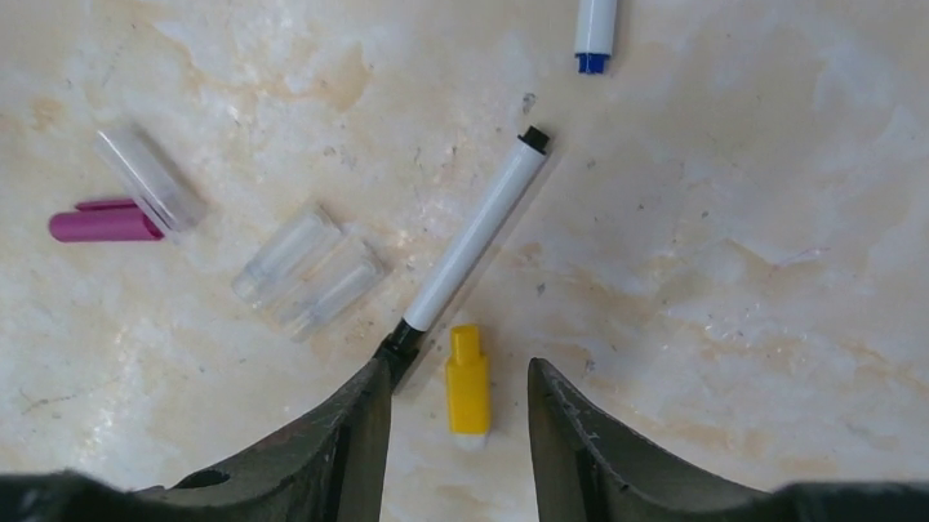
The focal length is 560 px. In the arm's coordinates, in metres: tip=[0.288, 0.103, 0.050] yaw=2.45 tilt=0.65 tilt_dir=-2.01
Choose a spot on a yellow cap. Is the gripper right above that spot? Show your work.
Yellow cap: at (465, 370)
Spot straight below the gripper: (479, 334)
Offset right in the image ≈ -0.004 m
Offset up in the image ≈ -0.011 m
Image right, in the arm's axes = (cos(yaw), sin(yaw)) = (cos(2.45), sin(2.45)) = (-0.770, 0.638)
Image up, in the arm's axes = (-sin(yaw), cos(yaw)) = (-0.638, -0.770)
Move = offset right * image right + offset up * image up = -0.004 * (-0.770, 0.638) + (-0.011) * (-0.638, -0.770) = (0.010, 0.006) m
New position = tip + move = (0.288, 0.103) + (0.010, 0.006) = (0.298, 0.109) m
Distance to move = sqrt(0.010^2 + 0.006^2) = 0.012 m
Lined up (within 0.02 m)? 0.012 < 0.02, so yes
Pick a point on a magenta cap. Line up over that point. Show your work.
Magenta cap: at (107, 219)
Spot straight below the gripper: (479, 334)
Offset right in the image ≈ -0.130 m
Offset up in the image ≈ 0.034 m
Image right, in the arm's axes = (cos(yaw), sin(yaw)) = (cos(2.45), sin(2.45)) = (-0.770, 0.638)
Image up, in the arm's axes = (-sin(yaw), cos(yaw)) = (-0.638, -0.770)
Move = offset right * image right + offset up * image up = -0.130 * (-0.770, 0.638) + 0.034 * (-0.638, -0.770) = (0.078, -0.109) m
New position = tip + move = (0.288, 0.103) + (0.078, -0.109) = (0.366, -0.006) m
Distance to move = sqrt(0.078^2 + (-0.109)^2) = 0.134 m
Lined up already (within 0.02 m)? 0.134 >= 0.02, so no
